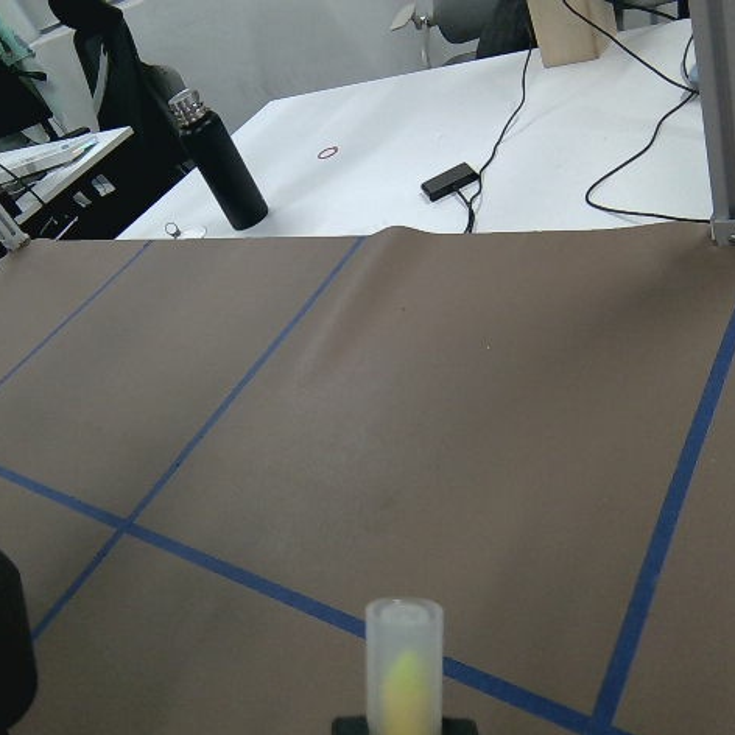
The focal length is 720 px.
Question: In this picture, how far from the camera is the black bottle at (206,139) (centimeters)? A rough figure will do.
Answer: Approximately 112 cm

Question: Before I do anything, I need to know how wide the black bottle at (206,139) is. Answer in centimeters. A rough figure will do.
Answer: Approximately 6 cm

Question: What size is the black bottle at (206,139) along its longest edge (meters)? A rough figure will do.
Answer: Approximately 0.23 m

